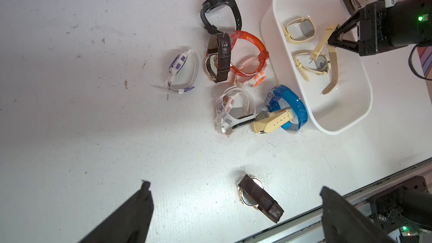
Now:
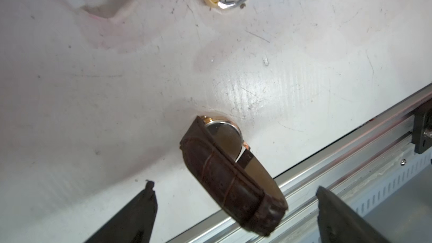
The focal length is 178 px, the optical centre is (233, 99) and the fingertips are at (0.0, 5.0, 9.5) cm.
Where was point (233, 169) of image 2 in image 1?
[264, 192]
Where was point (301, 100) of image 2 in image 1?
[292, 177]
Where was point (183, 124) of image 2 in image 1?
[239, 177]
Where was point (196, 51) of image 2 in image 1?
[247, 147]
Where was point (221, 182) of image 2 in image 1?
[258, 195]
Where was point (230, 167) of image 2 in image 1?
[263, 191]
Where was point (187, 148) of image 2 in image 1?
[245, 183]
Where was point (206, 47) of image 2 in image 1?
[251, 146]
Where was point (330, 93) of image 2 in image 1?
[307, 176]
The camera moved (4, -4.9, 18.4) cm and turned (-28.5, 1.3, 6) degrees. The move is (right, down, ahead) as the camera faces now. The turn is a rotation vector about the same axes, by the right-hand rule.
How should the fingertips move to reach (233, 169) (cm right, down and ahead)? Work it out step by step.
Match in image 1: (264, 192)
Lens distortion: small, but non-square pixels can throw off triangulation
Depth ≈ 8.9 cm
Right of the camera ≈ 0.0 cm
Down from the camera ≈ 3.3 cm
Offset = (right, down, depth) - fingertips = (0.0, 3.3, 8.9) - (0.0, 5.0, 9.5) = (0.0, -1.7, -0.6) cm
Between the fingers? no
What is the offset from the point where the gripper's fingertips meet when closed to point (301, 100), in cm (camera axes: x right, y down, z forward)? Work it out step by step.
Match in image 1: (292, 177)
Lens distortion: small, but non-square pixels can throw off triangulation
Depth ≈ 15.8 cm
Right of the camera = (x - centre x) · depth / focal length = (301 - 233) · 15.8 / 178 = 6.0 cm
Down from the camera = (y - centre y) · depth / focal length = (100 - 99) · 15.8 / 178 = 0.1 cm
Offset = (right, down, depth) - fingertips = (6.0, 0.1, 15.8) - (0.0, 5.0, 9.5) = (6.0, -4.9, 6.3) cm
Between the fingers? no
